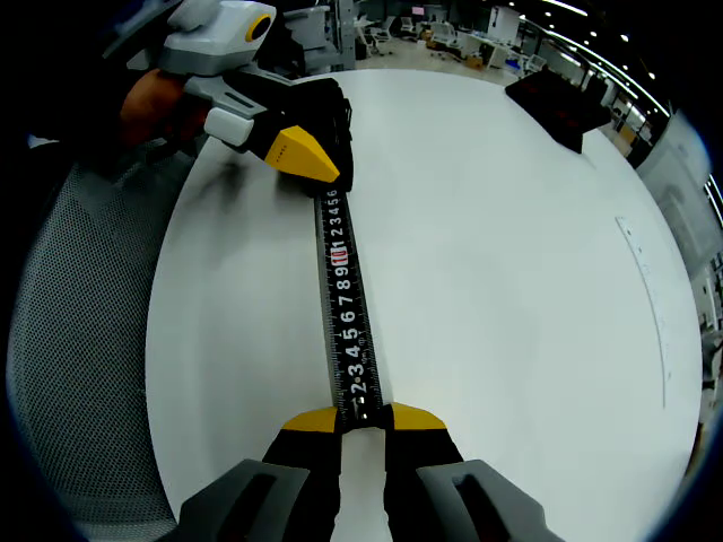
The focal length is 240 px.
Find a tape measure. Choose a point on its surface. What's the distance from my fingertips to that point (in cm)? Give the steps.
Where the fingertips would meet: at (370, 395), depth: about 12.5 cm
Tape measure: at (350, 344), depth: about 11.8 cm
Forward = object depth - fingertip depth = 11.8 - 12.5 = -0.7 cm
Right of the fingertips: about -1.0 cm
Down from the fingertips: about -3.2 cm
Straight-line distance = sqrt(forward^2 + right^2 + down^2) = sqrt((-0.7)^2 + (-1.0)^2 + (-3.2)^2) = 3.4 cm
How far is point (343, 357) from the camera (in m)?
0.12
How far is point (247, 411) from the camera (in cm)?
12.3
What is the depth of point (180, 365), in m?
0.13
